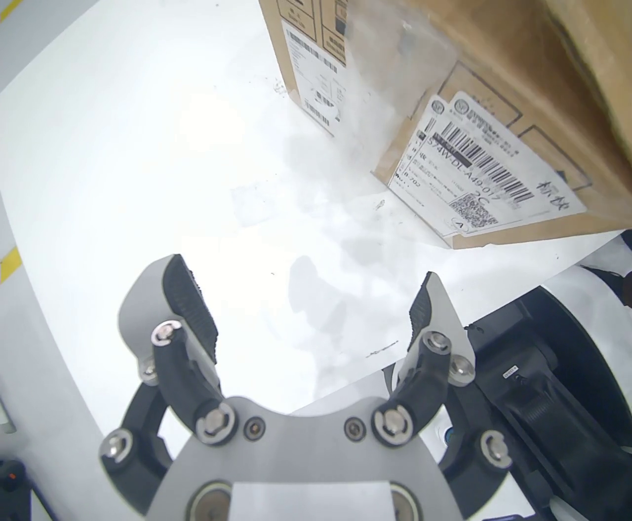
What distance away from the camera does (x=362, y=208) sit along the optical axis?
0.242 m

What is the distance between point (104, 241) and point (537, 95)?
15.02 inches

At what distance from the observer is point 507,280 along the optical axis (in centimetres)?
22.8

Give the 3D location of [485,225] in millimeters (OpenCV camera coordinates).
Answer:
(124, -25, 159)

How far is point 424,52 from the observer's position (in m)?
0.096

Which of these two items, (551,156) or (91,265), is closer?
(551,156)

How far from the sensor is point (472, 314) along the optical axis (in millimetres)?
232

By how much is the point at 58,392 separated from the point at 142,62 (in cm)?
49.7

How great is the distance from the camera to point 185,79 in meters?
0.260

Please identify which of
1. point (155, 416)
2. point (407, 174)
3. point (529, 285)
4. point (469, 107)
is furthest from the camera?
point (529, 285)

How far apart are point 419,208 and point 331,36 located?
15.1 centimetres

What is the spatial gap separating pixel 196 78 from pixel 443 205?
0.976ft

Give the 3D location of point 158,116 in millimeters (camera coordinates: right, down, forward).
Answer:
(-174, -170, 264)

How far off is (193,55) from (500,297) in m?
0.430

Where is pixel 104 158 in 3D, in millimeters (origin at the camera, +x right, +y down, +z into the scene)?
(-245, -126, 271)

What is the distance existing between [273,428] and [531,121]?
0.453 feet

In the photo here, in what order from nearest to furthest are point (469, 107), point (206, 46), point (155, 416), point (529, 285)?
point (155, 416) → point (469, 107) → point (529, 285) → point (206, 46)

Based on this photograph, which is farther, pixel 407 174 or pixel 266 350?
pixel 266 350

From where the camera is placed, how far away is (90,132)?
0.273m

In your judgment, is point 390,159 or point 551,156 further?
point 390,159

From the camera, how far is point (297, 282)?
0.820 ft

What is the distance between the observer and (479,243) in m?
0.182

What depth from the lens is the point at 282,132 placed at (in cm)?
25.0
